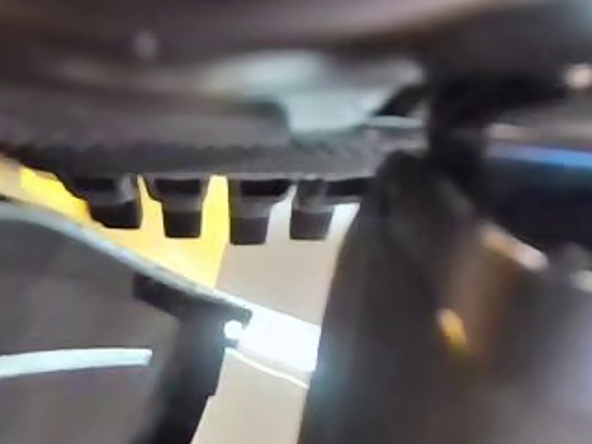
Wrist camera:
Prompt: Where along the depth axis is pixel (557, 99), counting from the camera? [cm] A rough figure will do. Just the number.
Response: 6

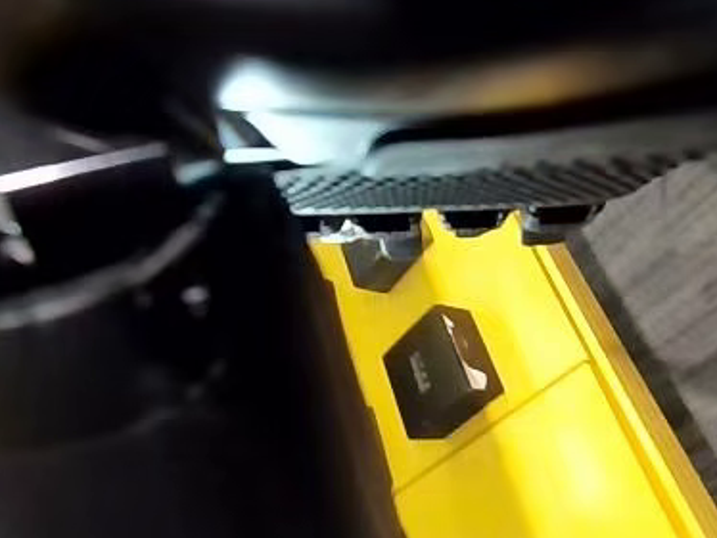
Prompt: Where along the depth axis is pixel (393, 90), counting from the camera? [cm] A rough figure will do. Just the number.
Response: 5

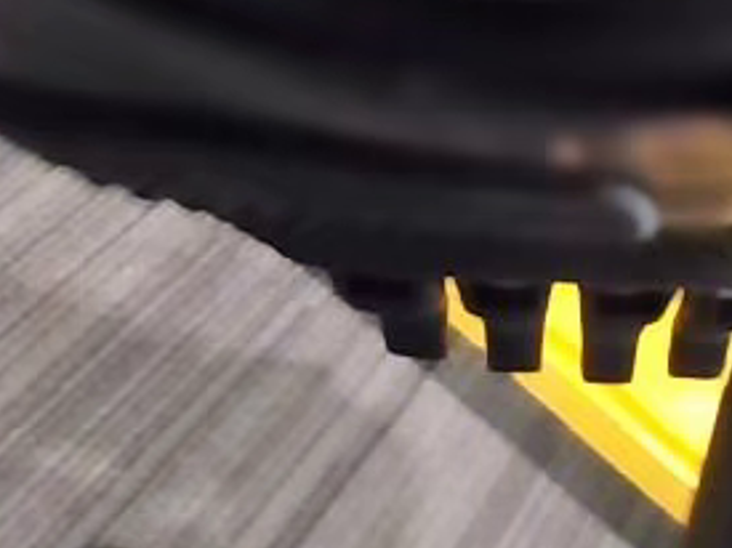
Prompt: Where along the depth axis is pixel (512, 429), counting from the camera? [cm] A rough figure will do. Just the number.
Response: 67

